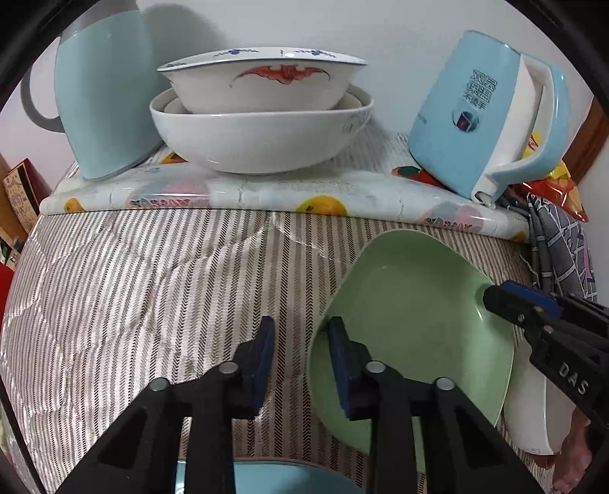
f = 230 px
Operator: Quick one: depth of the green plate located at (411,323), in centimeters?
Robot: 13.9 centimeters
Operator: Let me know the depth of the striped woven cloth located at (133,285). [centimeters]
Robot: 13.6 centimeters
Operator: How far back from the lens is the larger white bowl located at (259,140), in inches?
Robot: 4.8 inches
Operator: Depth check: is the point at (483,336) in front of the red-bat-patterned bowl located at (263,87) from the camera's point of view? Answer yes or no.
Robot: No
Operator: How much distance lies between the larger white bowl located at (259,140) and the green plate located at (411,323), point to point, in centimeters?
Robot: 15.0 centimeters
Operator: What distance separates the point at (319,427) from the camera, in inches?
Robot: 4.3 inches
